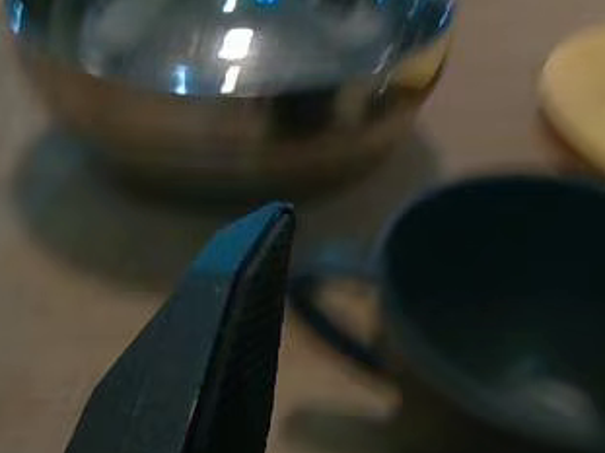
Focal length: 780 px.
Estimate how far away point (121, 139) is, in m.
0.263
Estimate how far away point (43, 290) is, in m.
0.245
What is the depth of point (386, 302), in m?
0.173
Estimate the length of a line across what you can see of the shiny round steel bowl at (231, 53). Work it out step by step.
Physical span ≈ 14.8 cm
Edge pixels: (9, 18), (432, 85)
Apparent span = √((432 - 9)² + (85 - 18)²) = 428 px
